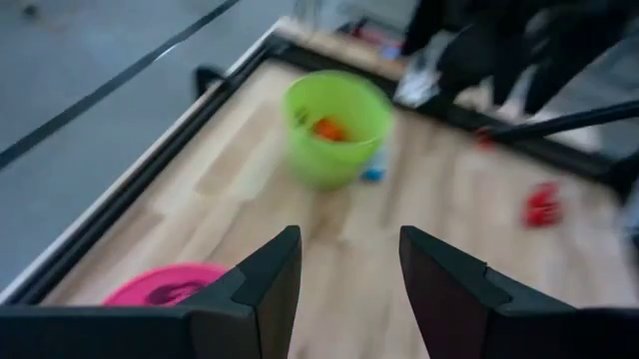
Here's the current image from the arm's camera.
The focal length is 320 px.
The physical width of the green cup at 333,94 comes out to 0.133 m.
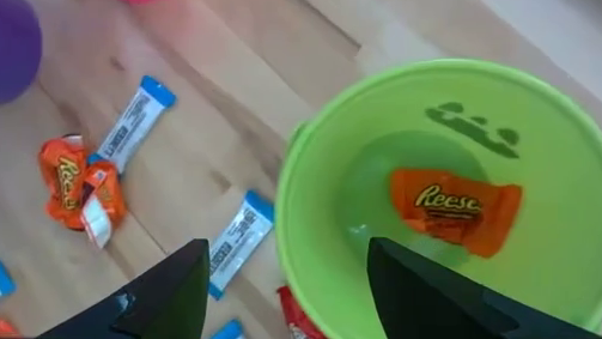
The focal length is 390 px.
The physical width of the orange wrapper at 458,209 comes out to 0.042 m.
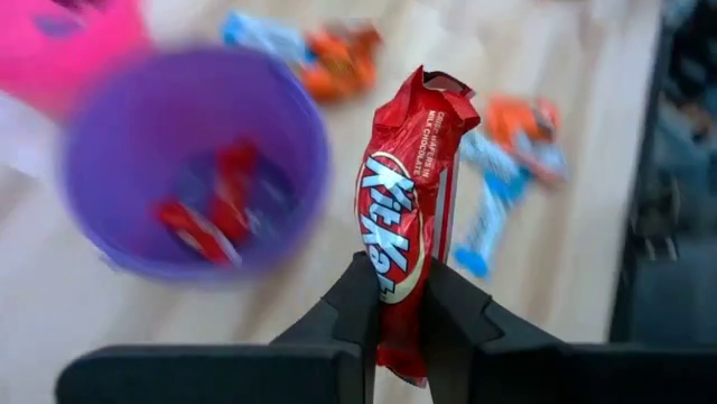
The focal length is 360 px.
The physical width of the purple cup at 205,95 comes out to 0.143 m.
